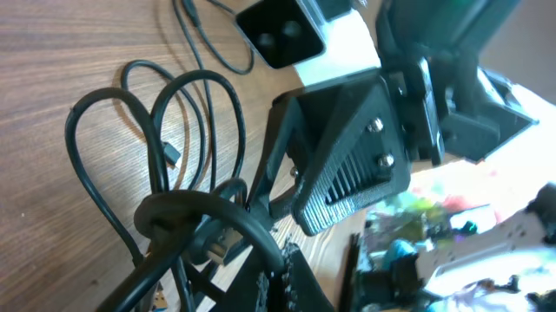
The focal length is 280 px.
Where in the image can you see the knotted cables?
[169, 208]

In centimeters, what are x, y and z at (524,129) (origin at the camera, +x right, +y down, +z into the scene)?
(19.4, -2.2, 22.0)

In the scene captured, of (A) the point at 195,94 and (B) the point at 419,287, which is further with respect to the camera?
(B) the point at 419,287

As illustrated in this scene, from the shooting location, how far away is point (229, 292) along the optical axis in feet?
0.202

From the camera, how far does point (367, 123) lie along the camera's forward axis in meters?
0.135

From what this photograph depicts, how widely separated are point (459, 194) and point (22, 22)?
8.995ft

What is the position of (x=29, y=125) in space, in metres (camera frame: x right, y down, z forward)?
(-0.170, -0.022, 0.190)

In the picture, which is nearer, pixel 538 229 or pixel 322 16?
pixel 322 16

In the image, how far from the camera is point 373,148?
0.143m

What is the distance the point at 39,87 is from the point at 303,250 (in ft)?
1.301

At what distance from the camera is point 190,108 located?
332mm

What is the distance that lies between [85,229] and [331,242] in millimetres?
461

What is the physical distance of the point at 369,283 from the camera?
54.1 centimetres

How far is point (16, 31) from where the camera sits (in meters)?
0.200

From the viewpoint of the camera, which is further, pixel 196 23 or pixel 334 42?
pixel 196 23

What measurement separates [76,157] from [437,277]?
51.2 centimetres

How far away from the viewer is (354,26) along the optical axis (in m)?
0.159

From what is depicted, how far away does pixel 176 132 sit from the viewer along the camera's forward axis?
30.2cm
